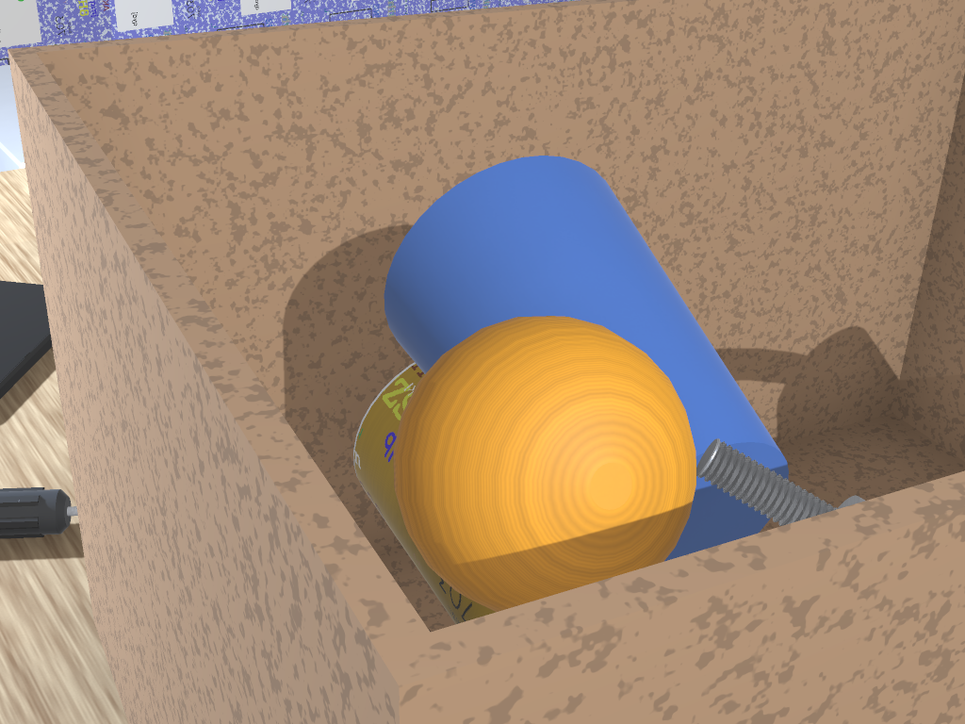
[request] Report the depth value at the spot at column 761, row 315. Use a full sentence.
[reply] The distance between the camera and the spot at column 761, row 315 comes out to 22.1 inches.
[request] How far apart are the spot at column 308, row 12 and the spot at column 276, row 216 in real space, point to point? Use a full sentence.
[reply] The distance of the spot at column 308, row 12 from the spot at column 276, row 216 is about 127.2 inches.
[request] What is the distance between the camera and the spot at column 308, row 12? Use a full sentence.
[reply] The distance between the camera and the spot at column 308, row 12 comes out to 137.9 inches.
[request] I need to know which of the spot at column 909, row 611 and the spot at column 276, row 216 is farther from the camera. Use a full sentence.
[reply] In this photo, of the spot at column 909, row 611 and the spot at column 276, row 216, the more distant one is the spot at column 276, row 216.
[request] Tell me the distance from the viewpoint to the spot at column 212, row 424. Use a full sentence.
[reply] The scene depth at the spot at column 212, row 424 is 8.3 inches.
[request] Let me know the depth of the spot at column 382, row 513. Use a full sentence.
[reply] The distance from the camera to the spot at column 382, row 513 is 17.0 inches.
